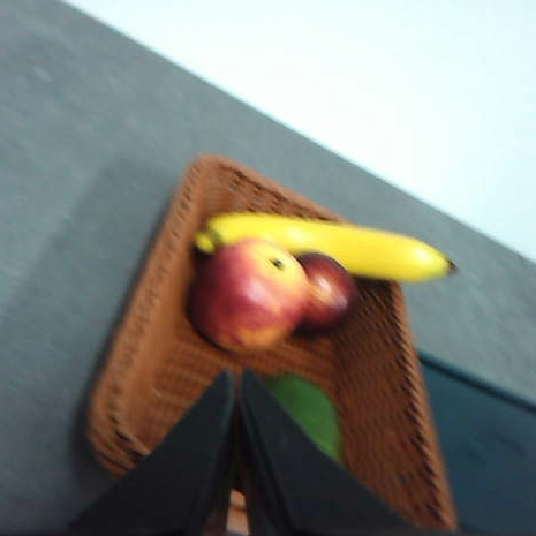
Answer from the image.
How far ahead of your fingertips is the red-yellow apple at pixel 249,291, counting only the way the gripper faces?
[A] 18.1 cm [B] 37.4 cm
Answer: [A] 18.1 cm
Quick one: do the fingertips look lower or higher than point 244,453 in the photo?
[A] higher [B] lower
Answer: [A] higher
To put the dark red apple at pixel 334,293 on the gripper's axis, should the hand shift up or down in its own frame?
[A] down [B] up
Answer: [A] down
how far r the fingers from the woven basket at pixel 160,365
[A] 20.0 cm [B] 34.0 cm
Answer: [A] 20.0 cm
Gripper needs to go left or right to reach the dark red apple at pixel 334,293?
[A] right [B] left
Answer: [A] right
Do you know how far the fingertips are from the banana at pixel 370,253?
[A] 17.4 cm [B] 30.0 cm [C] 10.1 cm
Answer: [B] 30.0 cm
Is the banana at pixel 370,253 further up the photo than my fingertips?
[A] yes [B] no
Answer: [A] yes
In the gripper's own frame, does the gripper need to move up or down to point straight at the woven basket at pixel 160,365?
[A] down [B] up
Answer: [A] down
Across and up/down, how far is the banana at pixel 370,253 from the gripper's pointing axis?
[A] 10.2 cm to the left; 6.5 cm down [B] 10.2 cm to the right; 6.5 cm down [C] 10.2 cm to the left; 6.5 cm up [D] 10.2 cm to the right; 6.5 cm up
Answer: [B] 10.2 cm to the right; 6.5 cm down
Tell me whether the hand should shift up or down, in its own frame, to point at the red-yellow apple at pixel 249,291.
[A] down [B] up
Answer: [A] down
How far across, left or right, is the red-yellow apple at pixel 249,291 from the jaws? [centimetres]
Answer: 0.7 cm to the right
